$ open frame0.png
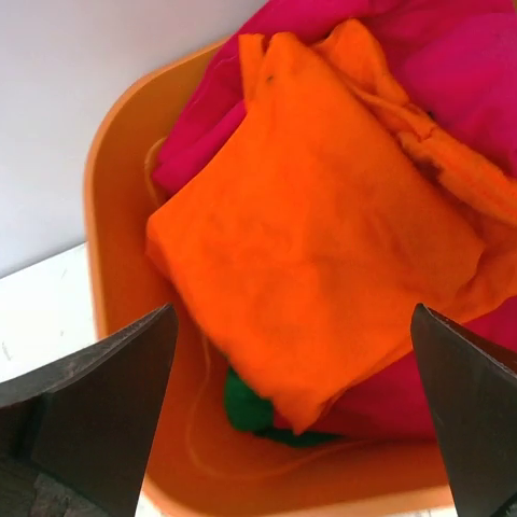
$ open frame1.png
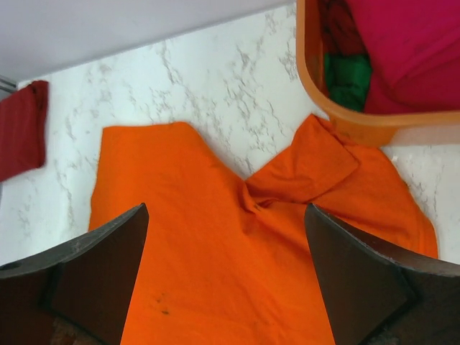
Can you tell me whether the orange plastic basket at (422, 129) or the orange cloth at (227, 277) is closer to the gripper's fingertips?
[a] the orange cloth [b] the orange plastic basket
b
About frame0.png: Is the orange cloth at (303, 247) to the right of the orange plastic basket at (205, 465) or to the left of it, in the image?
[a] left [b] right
b
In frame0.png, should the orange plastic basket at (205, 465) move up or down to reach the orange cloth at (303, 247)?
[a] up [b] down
a
